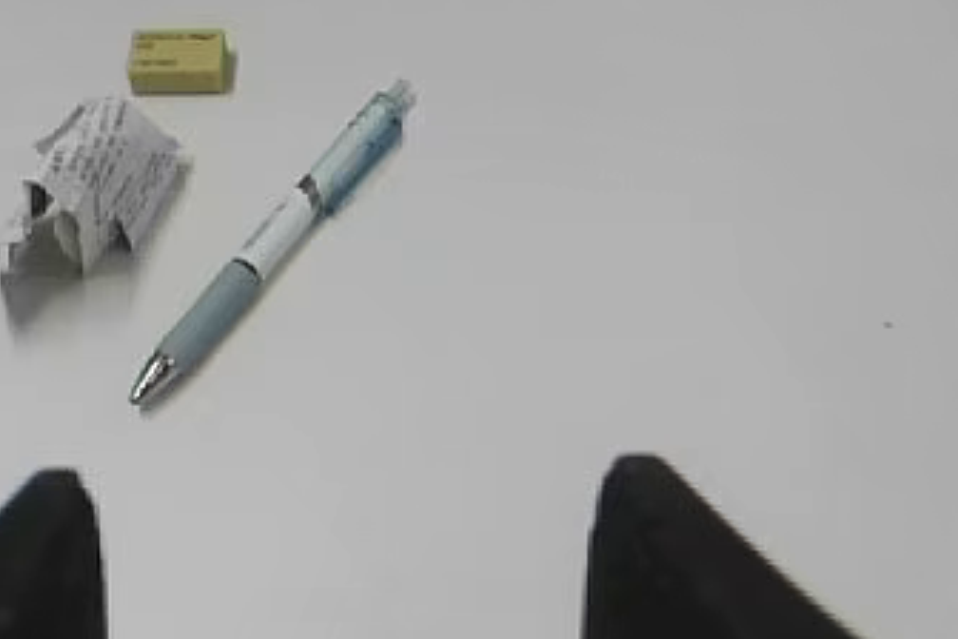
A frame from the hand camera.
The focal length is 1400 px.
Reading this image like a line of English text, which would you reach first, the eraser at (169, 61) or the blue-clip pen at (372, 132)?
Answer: The eraser
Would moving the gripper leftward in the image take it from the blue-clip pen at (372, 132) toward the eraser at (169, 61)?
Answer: Yes
